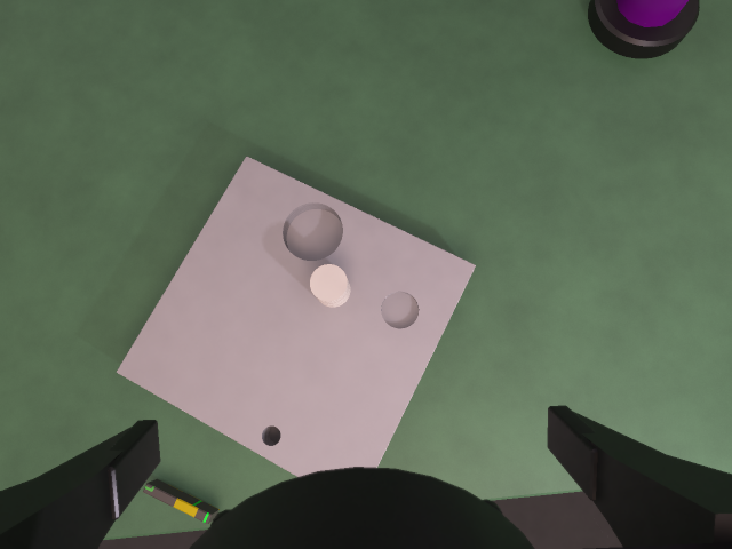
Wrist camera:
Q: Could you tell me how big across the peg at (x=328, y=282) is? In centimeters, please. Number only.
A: 3
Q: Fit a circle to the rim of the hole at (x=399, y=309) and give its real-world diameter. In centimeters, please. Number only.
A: 3
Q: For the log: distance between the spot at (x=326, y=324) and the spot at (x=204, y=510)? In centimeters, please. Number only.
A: 16
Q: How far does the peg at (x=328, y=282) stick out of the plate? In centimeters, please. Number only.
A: 3
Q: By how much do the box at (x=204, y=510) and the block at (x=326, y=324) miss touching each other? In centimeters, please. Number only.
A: 6
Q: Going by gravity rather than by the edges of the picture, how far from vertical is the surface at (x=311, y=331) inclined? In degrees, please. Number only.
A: 90
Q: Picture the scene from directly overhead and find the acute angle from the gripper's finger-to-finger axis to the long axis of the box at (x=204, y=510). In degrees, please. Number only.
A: 25
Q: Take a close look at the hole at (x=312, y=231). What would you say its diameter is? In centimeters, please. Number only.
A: 5
